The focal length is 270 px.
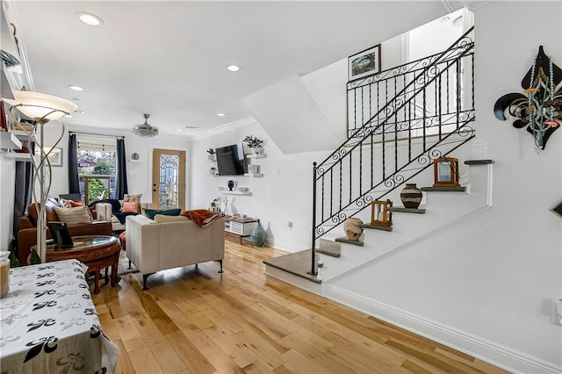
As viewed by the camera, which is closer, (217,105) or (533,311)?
(533,311)

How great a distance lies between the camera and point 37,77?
367cm

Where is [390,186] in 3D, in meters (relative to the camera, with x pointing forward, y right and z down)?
(3.43, 1.38, -0.01)

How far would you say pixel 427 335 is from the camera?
2219mm

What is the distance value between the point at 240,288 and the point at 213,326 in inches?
33.8

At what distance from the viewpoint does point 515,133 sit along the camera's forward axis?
1851 mm

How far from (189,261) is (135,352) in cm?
149

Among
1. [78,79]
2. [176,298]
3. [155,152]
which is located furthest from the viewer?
[155,152]

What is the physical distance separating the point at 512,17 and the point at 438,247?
1.71m

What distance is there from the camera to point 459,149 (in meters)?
2.91

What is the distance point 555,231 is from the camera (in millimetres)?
1703

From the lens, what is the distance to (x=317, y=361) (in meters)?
1.93

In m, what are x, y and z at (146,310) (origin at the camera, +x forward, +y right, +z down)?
(2.66, -1.32, 1.21)

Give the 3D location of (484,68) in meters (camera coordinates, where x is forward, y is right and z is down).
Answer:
(2.00, 1.50, -0.88)

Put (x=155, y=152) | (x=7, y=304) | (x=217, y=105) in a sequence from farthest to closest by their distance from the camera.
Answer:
1. (x=155, y=152)
2. (x=217, y=105)
3. (x=7, y=304)

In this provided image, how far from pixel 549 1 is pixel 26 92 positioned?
11.3ft

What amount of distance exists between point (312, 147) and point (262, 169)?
148 cm

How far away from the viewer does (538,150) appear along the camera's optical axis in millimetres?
1759

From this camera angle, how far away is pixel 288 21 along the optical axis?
2391 mm

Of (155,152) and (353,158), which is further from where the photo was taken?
(155,152)

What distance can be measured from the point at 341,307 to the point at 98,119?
652 cm

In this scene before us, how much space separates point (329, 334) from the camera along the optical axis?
2268mm

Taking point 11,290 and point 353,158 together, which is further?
point 353,158
